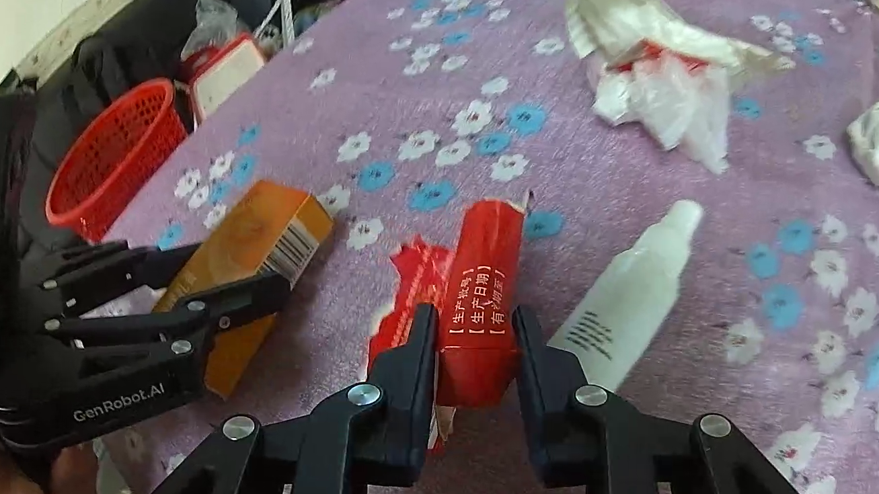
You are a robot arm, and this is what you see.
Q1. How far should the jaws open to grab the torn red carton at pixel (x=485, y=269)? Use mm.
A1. My estimate is 19 mm.

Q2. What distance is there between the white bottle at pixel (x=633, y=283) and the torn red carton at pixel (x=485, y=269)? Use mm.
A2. About 56 mm apart.

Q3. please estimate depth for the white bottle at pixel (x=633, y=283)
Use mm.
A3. 135 mm.

